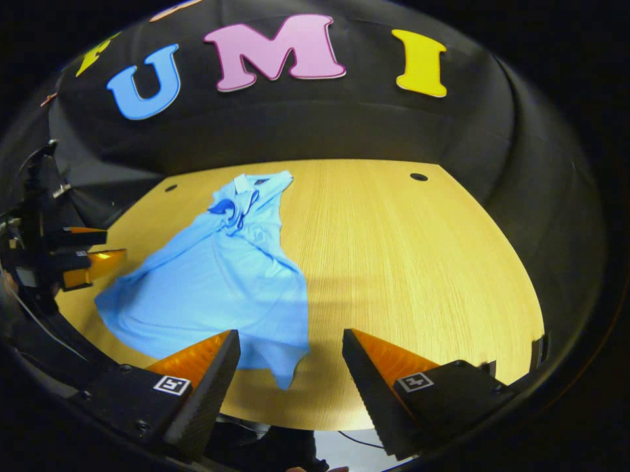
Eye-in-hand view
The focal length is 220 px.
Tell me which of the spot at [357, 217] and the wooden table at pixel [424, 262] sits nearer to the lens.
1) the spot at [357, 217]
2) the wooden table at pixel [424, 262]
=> 2) the wooden table at pixel [424, 262]
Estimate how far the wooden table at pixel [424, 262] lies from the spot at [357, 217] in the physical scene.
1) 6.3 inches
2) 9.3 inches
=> 1) 6.3 inches
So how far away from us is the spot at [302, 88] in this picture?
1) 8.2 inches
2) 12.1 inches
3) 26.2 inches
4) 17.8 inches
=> 4) 17.8 inches
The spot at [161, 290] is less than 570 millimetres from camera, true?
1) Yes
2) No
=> 1) Yes
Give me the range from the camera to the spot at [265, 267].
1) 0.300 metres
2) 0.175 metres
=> 1) 0.300 metres
